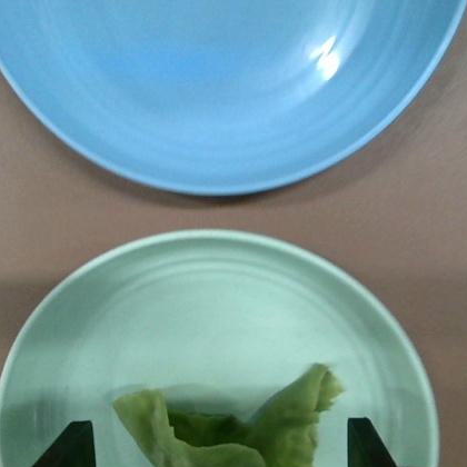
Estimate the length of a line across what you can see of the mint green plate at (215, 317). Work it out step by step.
True span ≈ 18.3 cm
Edge pixels: (0, 381), (428, 381)
Apparent span = 428 - 0 = 428 px
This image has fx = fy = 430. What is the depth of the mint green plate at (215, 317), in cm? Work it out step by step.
Depth = focal length × true span / apparent span = 430 × 18.3 / 428 = 18.4 cm
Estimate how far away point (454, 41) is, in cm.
18.4
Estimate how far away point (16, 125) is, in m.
0.197
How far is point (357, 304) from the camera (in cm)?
18.2
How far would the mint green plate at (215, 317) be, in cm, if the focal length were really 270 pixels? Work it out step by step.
Depth = focal length × true span / apparent span = 270 × 18.3 / 428 = 11.5 cm
